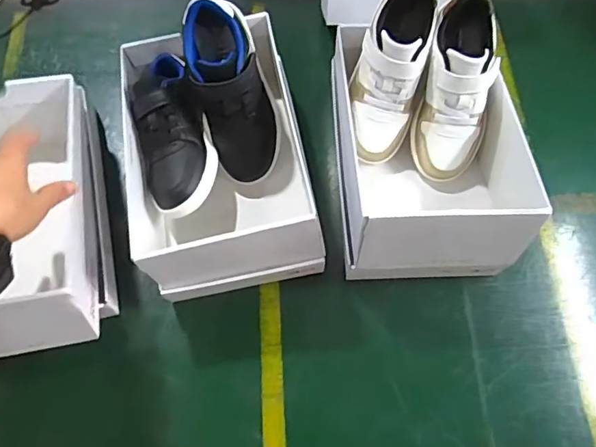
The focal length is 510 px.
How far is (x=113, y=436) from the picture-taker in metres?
0.559

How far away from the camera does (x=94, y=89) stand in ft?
2.330

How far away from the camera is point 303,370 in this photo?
0.579 metres

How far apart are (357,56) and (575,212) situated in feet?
1.173

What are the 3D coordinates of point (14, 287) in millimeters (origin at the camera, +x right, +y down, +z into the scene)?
(-296, 66, 537)

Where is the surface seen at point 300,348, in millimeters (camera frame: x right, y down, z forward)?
(3, 142, 587)

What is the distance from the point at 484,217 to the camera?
51.4cm

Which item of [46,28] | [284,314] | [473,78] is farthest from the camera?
[46,28]

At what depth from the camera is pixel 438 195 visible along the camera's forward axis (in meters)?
0.629

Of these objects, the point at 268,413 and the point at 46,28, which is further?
the point at 46,28

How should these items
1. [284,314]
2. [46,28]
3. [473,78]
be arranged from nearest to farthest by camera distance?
[473,78]
[284,314]
[46,28]

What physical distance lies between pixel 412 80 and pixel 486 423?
1.278 ft

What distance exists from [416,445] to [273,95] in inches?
16.78

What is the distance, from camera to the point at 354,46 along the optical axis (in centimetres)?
62.1

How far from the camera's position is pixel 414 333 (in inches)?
23.71

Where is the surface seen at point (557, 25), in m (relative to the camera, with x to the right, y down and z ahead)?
(0.470, -0.359, 0.913)

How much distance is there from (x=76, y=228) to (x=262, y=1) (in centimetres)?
46.5

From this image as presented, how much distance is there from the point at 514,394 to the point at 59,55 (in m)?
0.748

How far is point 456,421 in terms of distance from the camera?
0.576 metres

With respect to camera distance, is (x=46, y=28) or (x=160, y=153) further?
(x=46, y=28)

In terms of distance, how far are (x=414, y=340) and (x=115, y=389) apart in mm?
342

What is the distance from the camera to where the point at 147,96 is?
0.566 metres

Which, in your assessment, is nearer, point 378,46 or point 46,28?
point 378,46
